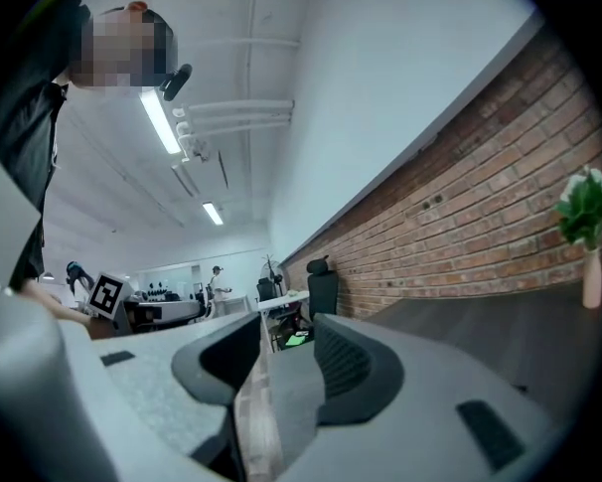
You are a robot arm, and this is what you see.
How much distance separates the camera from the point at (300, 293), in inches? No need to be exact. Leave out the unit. 84
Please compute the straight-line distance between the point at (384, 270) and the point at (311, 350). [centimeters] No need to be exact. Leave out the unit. 70
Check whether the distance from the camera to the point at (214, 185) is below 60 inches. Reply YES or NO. NO.
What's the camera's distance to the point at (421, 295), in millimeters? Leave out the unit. 683
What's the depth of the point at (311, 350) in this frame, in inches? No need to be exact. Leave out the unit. 21
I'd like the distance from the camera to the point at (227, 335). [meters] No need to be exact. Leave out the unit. 0.06
